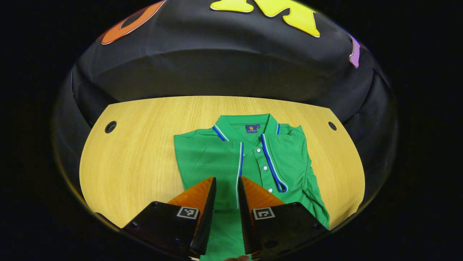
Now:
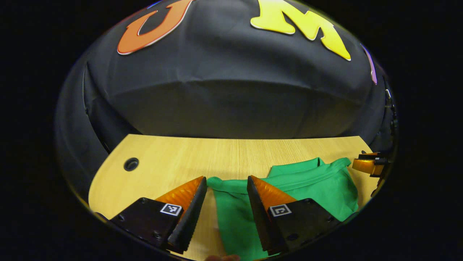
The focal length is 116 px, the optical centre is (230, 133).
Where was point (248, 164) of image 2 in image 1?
[201, 114]
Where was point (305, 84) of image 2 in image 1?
[255, 50]
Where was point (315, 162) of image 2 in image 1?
[265, 118]
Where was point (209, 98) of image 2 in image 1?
[171, 65]
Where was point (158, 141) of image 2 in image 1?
[133, 105]
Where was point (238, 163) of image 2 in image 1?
[193, 113]
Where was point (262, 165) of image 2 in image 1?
[213, 115]
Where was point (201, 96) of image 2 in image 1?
[165, 65]
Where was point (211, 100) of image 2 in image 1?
[173, 66]
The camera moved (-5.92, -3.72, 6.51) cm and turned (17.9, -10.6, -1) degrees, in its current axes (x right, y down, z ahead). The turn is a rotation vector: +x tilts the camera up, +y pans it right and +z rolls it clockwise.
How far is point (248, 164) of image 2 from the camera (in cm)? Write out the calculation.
Match in image 1: (201, 114)
Lens distortion: too large to triangulate
Depth by eye: about 22.6 cm
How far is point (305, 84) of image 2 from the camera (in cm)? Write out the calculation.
Match in image 1: (255, 50)
Lens distortion: too large to triangulate
Depth by eye: about 20.8 cm
